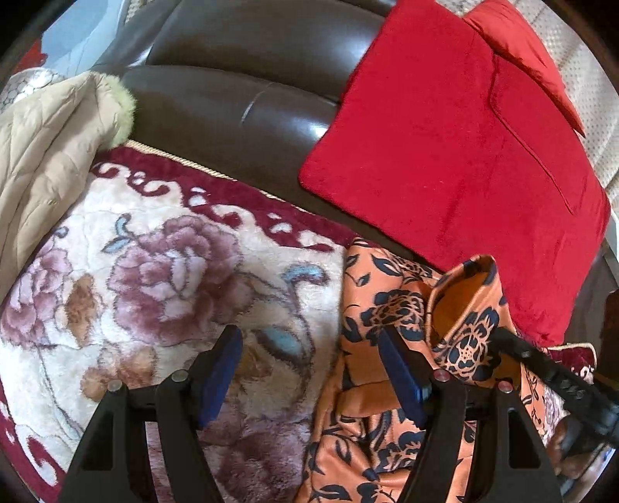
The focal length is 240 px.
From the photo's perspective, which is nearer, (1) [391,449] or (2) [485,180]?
(1) [391,449]

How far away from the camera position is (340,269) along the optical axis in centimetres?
23.7

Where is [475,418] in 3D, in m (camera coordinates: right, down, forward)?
(0.061, 0.055, 0.058)

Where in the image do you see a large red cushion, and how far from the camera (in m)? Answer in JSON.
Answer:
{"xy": [444, 155], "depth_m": 0.293}

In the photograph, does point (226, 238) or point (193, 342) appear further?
point (226, 238)

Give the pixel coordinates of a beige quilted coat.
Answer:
[41, 155]

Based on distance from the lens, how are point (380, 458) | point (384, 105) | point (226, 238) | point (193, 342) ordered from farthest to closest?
point (384, 105) → point (226, 238) → point (193, 342) → point (380, 458)

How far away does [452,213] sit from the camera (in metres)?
0.320

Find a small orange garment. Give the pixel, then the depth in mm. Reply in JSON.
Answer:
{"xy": [387, 301], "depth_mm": 205}

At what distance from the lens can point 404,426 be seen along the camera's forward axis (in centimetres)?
14.0

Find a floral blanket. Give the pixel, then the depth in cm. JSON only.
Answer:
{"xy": [155, 271], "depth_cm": 18.1}

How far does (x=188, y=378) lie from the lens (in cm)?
7.1

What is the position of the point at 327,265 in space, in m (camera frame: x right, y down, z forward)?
(0.019, -0.002, 0.233)

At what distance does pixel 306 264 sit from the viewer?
8.89 inches

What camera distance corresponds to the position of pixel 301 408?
0.144 meters

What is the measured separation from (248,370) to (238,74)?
0.412 metres

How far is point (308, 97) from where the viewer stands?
281 millimetres

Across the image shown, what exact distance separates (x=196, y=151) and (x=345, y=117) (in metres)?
0.217

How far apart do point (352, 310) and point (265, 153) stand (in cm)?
23.5

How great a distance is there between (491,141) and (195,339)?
50.9 cm

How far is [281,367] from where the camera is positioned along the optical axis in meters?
0.159
